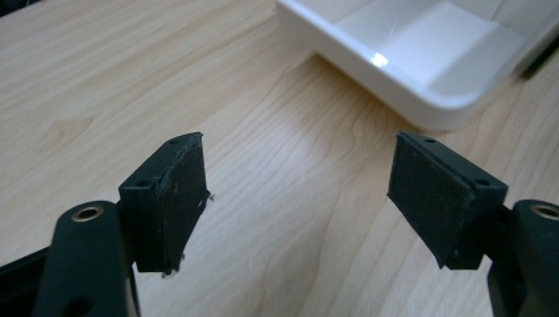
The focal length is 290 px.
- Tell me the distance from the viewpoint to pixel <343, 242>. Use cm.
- Roughly 14.9cm.
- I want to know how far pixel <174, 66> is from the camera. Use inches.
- About 8.9in.
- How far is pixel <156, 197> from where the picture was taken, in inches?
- Depth: 2.8in.
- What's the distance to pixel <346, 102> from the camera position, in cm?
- Looks like 19.9cm.
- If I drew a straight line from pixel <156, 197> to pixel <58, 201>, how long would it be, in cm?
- Just about 14.3cm.
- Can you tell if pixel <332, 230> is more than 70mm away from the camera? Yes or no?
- Yes.
